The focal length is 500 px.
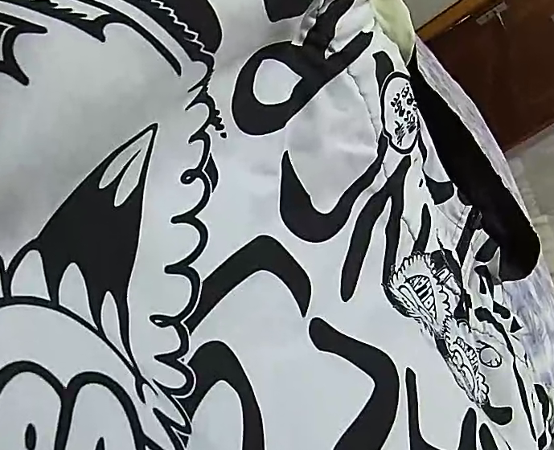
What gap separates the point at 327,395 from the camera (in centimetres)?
16.5

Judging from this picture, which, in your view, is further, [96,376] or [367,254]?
[367,254]

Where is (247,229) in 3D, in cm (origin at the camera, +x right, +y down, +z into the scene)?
(-1.0, 0.2, 16.7)

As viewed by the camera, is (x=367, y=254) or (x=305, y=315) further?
(x=367, y=254)

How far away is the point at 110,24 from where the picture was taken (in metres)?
0.097

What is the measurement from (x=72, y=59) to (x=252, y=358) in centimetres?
10.0

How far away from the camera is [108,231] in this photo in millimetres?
119

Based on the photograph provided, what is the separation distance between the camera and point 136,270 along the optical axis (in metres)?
0.123

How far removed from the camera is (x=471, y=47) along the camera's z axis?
8.375 ft

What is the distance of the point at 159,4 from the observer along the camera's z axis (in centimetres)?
10.6

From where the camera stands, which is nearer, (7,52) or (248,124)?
(7,52)

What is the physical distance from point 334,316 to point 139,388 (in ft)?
0.350

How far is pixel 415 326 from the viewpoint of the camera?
0.784 feet

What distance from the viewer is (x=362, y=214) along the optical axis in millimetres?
240

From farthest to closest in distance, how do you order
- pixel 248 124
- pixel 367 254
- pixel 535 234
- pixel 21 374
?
pixel 535 234
pixel 367 254
pixel 248 124
pixel 21 374

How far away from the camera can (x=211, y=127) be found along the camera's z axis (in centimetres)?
15.5

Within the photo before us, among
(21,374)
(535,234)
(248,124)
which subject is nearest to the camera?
(21,374)

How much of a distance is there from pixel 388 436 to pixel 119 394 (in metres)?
0.119

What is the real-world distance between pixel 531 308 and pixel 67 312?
69.1 centimetres

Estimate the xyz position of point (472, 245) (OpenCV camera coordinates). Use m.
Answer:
(0.164, 0.009, 0.392)

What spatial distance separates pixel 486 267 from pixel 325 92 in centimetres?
27.7

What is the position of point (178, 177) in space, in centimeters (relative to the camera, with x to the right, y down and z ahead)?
(-2.8, -1.4, 14.4)

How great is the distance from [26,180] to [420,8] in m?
2.215
